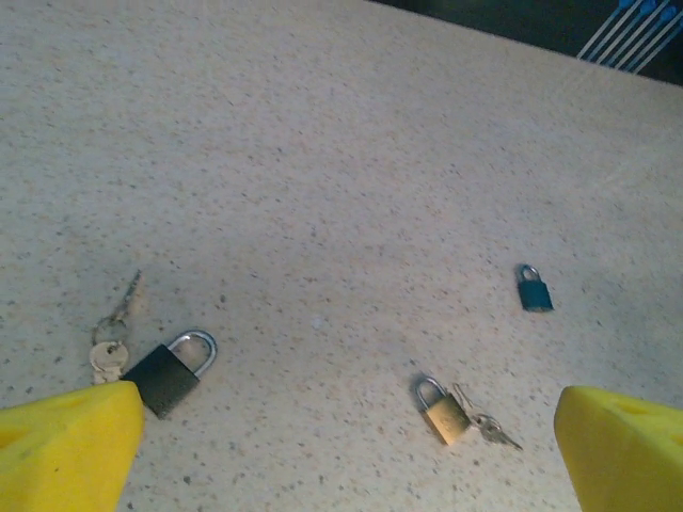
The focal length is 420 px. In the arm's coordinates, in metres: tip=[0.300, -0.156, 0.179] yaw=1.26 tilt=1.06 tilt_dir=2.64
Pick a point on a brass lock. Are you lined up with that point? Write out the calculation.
Brass lock: pixel (439, 406)
Spot straight below the gripper: (249, 467)
Gap right in the picture ≈ 0.116 m
Gap up in the picture ≈ 0.039 m
Picture right, in the arm's axes = (cos(yaw), sin(yaw)) = (cos(1.26), sin(1.26)) = (0.306, 0.952)
Picture up, in the arm's axes = (-sin(yaw), cos(yaw)) = (-0.952, 0.306)
Move = gap right × picture right + gap up × picture up = 0.116 × (0.306, 0.952) + 0.039 × (-0.952, 0.306) = (-0.002, 0.122) m
Target = tip + move = (0.300, -0.156) + (-0.002, 0.122) = (0.298, -0.034) m
Length of the move = √((-0.002)² + 0.122²) = 0.122 m
Lined up (within 0.02 m)? 0.122 ≥ 0.02, so no
